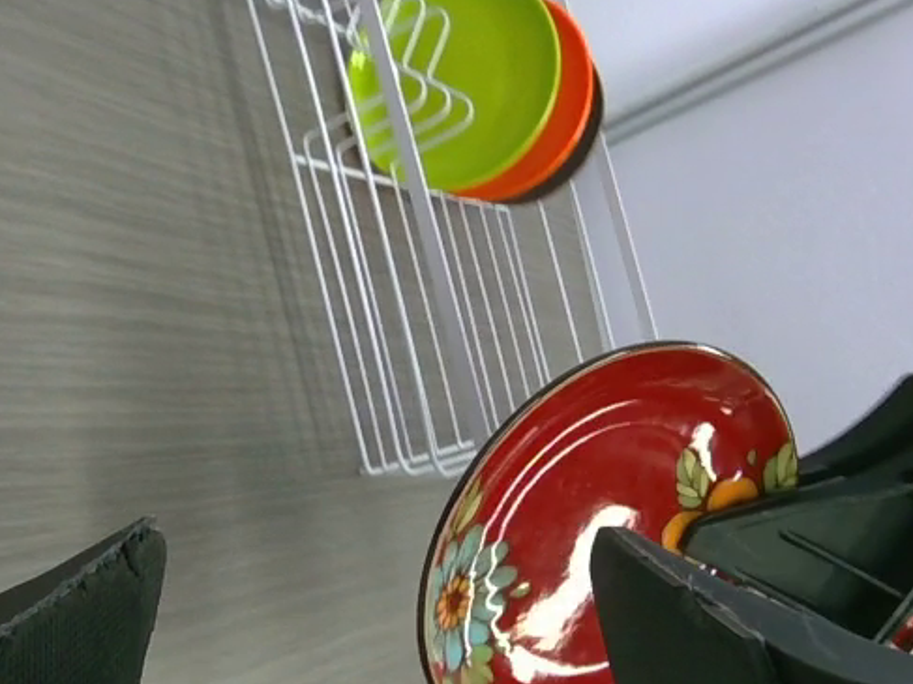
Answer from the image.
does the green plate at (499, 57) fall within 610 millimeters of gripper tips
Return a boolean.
true
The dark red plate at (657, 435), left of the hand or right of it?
right
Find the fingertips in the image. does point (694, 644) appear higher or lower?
lower
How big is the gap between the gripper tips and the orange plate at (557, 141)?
about 449 millimeters
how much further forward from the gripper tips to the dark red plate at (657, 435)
about 78 millimeters
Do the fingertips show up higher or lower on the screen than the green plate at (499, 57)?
lower
